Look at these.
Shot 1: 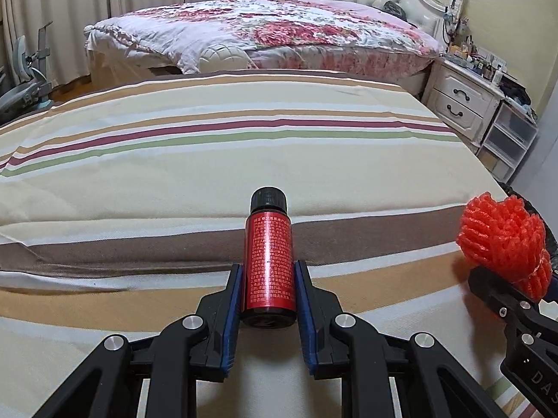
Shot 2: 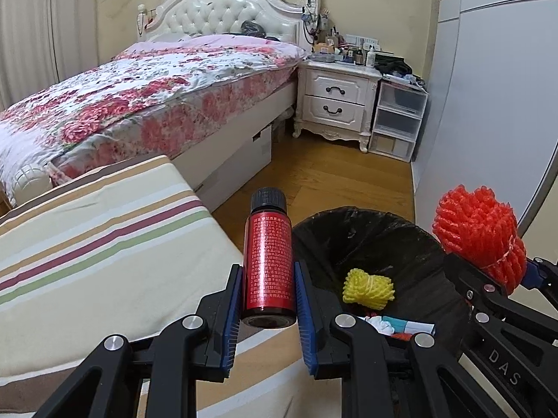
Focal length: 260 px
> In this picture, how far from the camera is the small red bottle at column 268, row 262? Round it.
Roughly 4 inches.
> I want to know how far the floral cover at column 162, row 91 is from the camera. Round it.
The depth is 28 inches.
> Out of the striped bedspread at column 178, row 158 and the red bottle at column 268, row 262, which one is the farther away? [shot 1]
It would be the striped bedspread.
